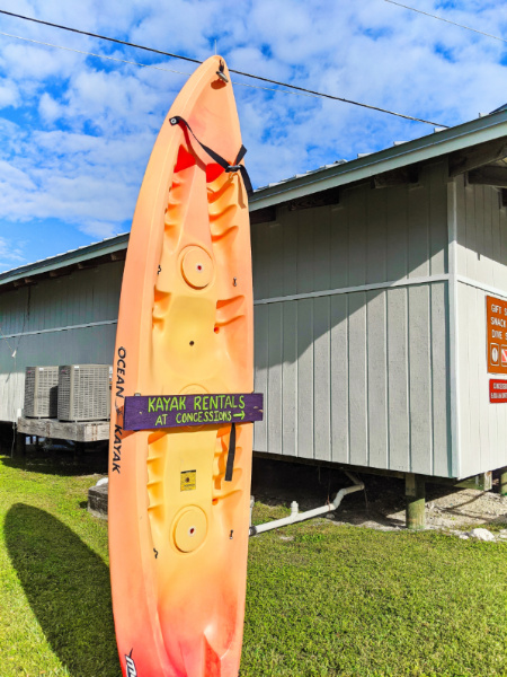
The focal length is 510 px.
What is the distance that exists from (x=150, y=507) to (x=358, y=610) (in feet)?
6.40

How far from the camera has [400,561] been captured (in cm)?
490

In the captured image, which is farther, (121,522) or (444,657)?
(444,657)

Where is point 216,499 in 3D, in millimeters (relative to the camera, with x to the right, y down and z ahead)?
(-244, 1071, 3393)

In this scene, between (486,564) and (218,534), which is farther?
(486,564)

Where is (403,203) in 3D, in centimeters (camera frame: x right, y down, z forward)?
(186, -167, 629)

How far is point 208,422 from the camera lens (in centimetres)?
306

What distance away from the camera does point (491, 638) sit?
3.43 m

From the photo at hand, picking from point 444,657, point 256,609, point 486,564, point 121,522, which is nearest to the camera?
point 121,522

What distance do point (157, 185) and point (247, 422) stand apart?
5.36 feet

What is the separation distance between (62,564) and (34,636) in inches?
50.6

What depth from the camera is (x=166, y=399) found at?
2828mm

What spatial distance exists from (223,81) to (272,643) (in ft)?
12.5

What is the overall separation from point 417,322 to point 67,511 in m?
5.00

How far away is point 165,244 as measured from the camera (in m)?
3.14

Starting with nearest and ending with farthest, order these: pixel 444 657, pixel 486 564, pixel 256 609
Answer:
pixel 444 657 → pixel 256 609 → pixel 486 564

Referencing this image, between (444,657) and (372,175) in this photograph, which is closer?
(444,657)

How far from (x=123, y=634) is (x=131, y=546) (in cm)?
44

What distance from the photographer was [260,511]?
7141mm

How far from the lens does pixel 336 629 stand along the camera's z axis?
3545 mm

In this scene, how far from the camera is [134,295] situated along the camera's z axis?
283 centimetres

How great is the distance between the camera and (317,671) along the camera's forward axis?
3.04m

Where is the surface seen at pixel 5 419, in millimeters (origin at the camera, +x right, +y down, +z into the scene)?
(-6222, 2018, 12742)
